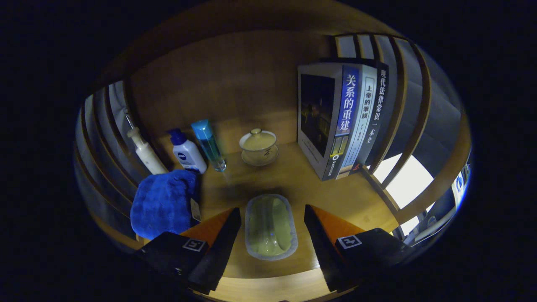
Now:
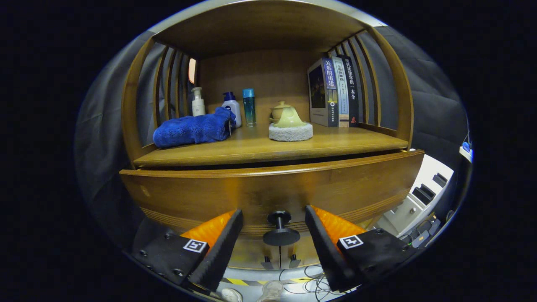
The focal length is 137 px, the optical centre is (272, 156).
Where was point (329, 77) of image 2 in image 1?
[345, 114]
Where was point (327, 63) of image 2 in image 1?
[350, 80]
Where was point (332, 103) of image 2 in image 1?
[336, 156]
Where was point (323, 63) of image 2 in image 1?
[342, 79]
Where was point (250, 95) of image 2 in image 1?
[206, 135]
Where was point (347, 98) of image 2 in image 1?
[360, 144]
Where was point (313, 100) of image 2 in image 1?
[304, 121]
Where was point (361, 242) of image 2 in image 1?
on the gripper
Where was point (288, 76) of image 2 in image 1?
[265, 79]
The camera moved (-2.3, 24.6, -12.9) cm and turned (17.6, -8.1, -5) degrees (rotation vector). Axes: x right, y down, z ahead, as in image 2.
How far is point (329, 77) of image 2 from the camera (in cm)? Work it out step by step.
Match in image 1: (345, 114)
Lens distortion: too large to triangulate
Depth: about 29.9 cm
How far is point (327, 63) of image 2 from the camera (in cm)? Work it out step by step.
Match in image 1: (350, 80)
Lens distortion: too large to triangulate
Depth: about 27.9 cm
